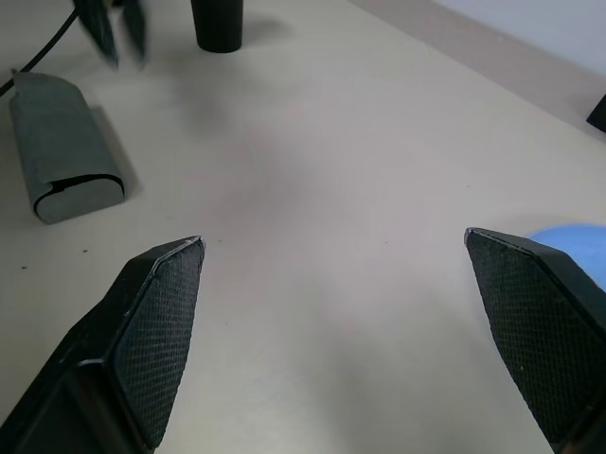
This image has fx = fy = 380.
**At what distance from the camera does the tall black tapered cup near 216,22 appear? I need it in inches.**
approx. 18 inches

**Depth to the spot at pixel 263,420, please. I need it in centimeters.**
approx. 19 centimeters

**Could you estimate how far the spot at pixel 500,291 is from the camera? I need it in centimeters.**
approx. 8 centimeters

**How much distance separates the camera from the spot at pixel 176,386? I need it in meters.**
approx. 0.08 meters

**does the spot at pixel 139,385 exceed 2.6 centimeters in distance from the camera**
yes

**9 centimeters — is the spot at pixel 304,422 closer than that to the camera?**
no

